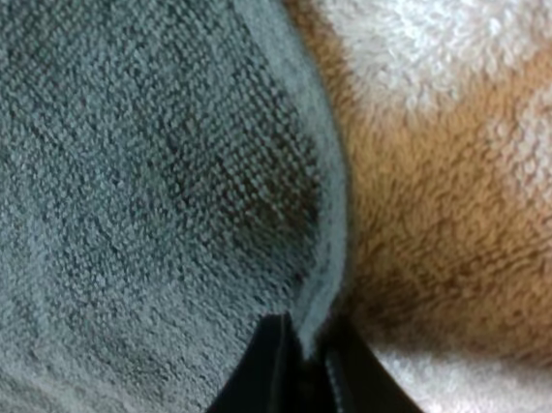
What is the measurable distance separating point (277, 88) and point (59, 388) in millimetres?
117

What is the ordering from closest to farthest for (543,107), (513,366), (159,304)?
(543,107)
(513,366)
(159,304)

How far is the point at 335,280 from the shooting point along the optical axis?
11.7cm

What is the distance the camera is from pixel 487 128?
0.100 metres

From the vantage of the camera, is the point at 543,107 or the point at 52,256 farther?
the point at 52,256

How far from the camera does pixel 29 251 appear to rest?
153 millimetres

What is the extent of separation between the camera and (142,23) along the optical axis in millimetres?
115

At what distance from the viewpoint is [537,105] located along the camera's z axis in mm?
95

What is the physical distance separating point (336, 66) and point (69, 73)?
5.9 cm

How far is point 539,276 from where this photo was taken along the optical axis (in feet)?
0.348

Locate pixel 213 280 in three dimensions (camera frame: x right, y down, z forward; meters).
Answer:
(-0.014, 0.017, 0.133)

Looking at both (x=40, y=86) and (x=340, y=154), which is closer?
(x=340, y=154)

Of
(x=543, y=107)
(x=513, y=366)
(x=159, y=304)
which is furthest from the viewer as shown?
(x=159, y=304)

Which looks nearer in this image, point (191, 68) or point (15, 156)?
point (191, 68)

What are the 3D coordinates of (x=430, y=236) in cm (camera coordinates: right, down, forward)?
(2.9, 0.6, 11.2)

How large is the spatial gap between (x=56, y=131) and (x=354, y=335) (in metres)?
0.082

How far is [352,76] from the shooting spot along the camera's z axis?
0.105 m

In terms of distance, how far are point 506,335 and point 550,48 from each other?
2.12 inches

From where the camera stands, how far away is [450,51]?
97 mm

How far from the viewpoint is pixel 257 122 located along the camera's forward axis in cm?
11.3

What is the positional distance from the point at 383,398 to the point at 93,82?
87 mm

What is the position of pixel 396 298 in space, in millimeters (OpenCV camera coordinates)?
(25, 19, 121)

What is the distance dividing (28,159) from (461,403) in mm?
113
